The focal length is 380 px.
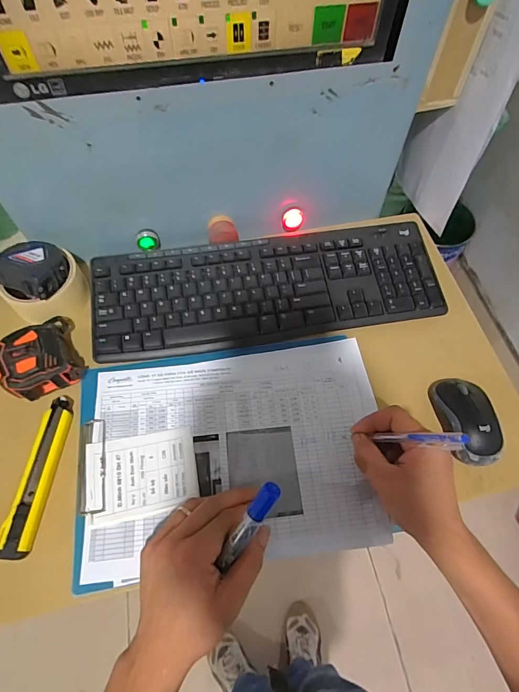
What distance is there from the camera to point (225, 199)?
0.499 metres

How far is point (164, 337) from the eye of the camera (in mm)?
449

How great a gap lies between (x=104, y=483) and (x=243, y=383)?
17.7 centimetres

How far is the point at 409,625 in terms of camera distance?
1221 millimetres

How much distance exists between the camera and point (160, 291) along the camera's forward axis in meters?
0.470

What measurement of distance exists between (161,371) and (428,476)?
0.296 m

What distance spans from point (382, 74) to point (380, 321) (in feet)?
0.863

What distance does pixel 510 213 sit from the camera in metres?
1.434

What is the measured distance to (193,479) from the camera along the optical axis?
0.385 meters

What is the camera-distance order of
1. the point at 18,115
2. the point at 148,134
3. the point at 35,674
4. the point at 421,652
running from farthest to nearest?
the point at 35,674
the point at 421,652
the point at 148,134
the point at 18,115

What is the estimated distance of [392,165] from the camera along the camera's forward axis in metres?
0.513

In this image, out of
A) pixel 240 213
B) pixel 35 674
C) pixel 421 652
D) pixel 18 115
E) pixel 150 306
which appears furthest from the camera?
pixel 35 674

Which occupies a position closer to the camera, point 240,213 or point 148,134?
point 148,134

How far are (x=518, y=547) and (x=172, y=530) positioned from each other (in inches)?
61.06

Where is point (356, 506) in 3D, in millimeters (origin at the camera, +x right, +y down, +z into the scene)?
(98, 161, 386)

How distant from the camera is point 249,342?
457 millimetres

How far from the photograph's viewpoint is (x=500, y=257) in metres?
1.523

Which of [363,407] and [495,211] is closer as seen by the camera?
[363,407]

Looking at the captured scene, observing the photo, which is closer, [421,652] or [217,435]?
[217,435]

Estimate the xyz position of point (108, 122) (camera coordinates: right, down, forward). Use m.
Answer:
(-0.149, -0.219, 0.378)

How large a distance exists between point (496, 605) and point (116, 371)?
16.63 inches

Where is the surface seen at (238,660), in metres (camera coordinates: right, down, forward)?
(-0.063, 0.937, 1.143)

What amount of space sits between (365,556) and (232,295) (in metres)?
1.226
